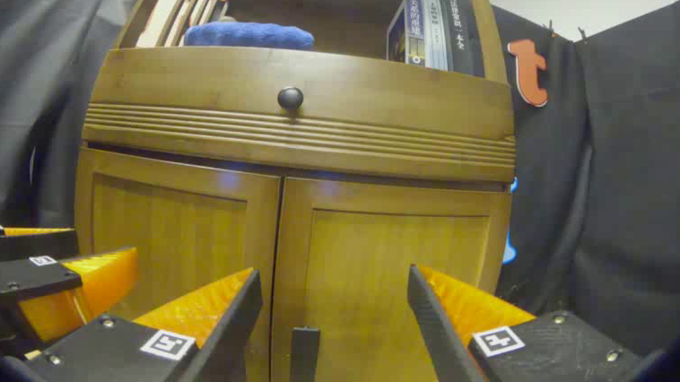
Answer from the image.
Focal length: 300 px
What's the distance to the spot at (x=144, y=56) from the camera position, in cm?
25.4 cm

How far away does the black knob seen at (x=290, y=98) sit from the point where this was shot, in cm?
26.5 cm

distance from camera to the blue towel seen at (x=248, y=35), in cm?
30.1 cm

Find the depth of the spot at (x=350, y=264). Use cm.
29.2 cm

